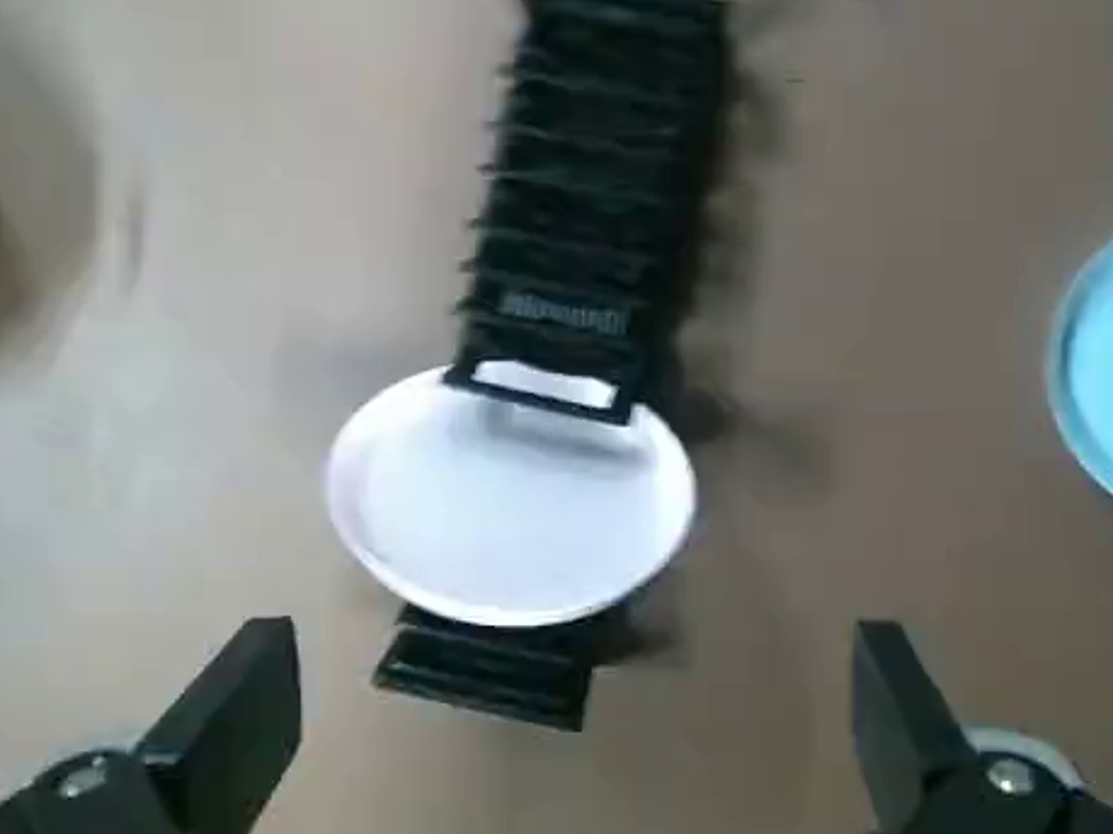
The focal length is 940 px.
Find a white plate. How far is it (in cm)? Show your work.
Position in the image: (498, 515)
Opposite edges: (329, 471), (681, 539)
Apparent size = √((681 - 329)² + (539 - 471)²) = 359 px
Real size ≈ 17.8 cm
Depth = focal length × real size / apparent size = 940 × 17.8 / 359 = 46.6 cm
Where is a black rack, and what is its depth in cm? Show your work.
Position in the image: (600, 168)
Opposite edges: (491, 182), (698, 212)
Apparent size = √((698 - 491)² + (212 - 182)²) = 209 px
Real size ≈ 12.1 cm
Depth = focal length × real size / apparent size = 940 × 12.1 / 209 = 54.4 cm
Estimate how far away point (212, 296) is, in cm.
57.9
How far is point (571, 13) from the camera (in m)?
0.516
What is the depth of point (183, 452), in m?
0.590
